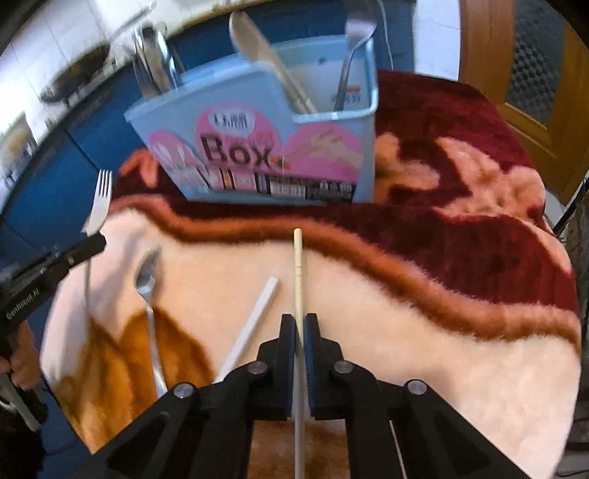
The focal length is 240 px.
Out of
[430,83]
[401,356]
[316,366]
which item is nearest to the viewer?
[316,366]

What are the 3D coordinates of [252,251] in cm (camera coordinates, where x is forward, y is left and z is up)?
(16.5, 2.9, -0.8)

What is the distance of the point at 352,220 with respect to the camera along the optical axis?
0.160 m

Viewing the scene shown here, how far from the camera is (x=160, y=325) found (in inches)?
5.92

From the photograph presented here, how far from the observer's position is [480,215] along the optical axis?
0.137 m

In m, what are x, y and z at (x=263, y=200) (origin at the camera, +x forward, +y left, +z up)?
(0.188, 0.025, 0.031)

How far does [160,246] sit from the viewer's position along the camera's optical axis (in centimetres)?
19.2

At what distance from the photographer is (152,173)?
0.288m

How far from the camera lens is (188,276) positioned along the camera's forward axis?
0.547ft

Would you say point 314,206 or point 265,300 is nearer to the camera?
point 265,300

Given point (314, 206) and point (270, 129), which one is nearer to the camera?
point (270, 129)

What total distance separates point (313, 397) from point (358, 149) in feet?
0.425

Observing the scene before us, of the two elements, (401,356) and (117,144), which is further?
(117,144)

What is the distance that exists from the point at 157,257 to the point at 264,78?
0.546 feet

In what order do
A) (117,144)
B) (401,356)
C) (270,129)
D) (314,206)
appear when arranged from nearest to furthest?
(401,356), (270,129), (314,206), (117,144)

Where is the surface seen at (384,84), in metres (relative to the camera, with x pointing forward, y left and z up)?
(0.279, -0.128, 0.228)

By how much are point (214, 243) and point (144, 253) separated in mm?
82

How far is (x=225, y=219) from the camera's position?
0.190m

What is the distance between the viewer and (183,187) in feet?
0.689

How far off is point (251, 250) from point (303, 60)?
0.145 metres

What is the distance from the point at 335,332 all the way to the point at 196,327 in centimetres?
9.1

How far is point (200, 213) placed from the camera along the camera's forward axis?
0.666ft

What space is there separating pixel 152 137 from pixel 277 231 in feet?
0.423
